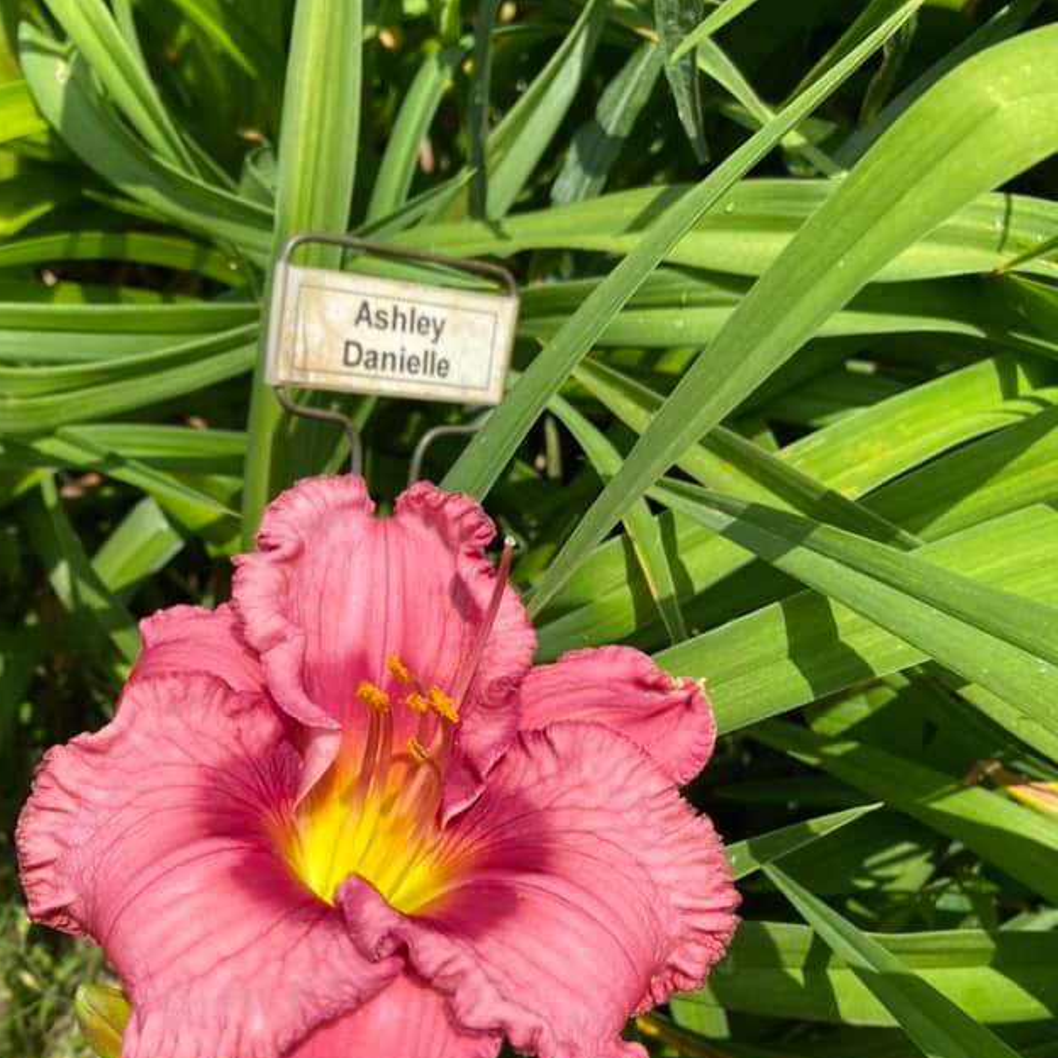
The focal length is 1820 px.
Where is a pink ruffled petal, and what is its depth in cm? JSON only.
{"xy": [190, 880], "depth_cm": 35.8}
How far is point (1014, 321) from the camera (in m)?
0.465
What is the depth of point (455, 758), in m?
0.404
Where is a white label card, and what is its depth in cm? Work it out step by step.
Position in the image: (387, 338)
Endpoints: (272, 324), (509, 351)
Size in the image = sqrt((509 - 272)^2 + (351 - 324)^2) = 239 px
Actual size: about 5.8 cm
Distance = focal length * actual size / size in the image = 1820 * 5.8 / 239 = 44.2 cm
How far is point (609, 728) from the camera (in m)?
0.390
